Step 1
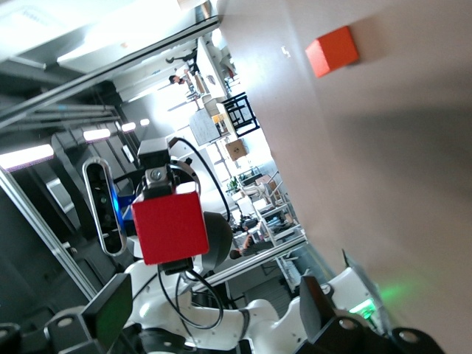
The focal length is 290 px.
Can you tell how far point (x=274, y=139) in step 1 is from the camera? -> Depth: 116.4 cm.
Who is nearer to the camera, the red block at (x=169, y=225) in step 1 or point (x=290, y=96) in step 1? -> That would be the red block at (x=169, y=225) in step 1.
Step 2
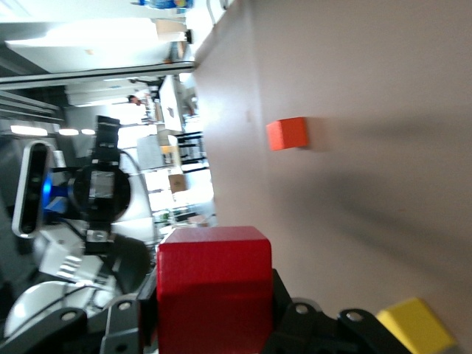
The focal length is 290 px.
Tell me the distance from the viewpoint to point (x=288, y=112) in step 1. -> Depth: 82.3 cm.
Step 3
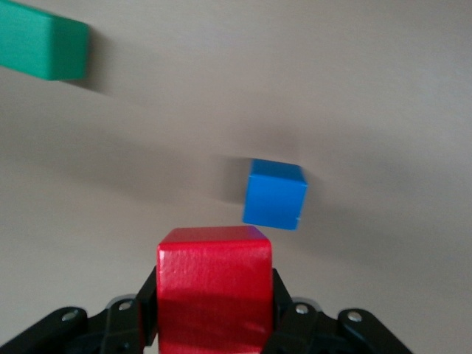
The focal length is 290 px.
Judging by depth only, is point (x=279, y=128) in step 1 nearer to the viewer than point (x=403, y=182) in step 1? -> No
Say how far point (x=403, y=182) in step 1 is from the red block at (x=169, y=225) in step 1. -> I'd say 35.0 cm.
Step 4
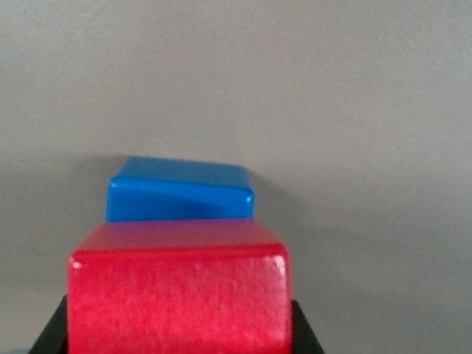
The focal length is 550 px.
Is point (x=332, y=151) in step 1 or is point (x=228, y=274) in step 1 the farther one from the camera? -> Probably point (x=228, y=274) in step 1.
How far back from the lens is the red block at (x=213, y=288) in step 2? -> It's about 12.4 cm away.
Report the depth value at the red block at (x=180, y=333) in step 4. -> Approximately 13.4 cm.
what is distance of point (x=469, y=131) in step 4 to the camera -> 23.2 cm, roughly.
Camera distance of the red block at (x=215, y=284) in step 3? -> 12.5 cm.
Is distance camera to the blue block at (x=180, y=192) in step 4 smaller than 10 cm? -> No
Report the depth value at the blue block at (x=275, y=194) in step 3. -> Close to 24.8 cm.
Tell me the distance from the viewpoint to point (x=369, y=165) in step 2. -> That's 34.7 cm.
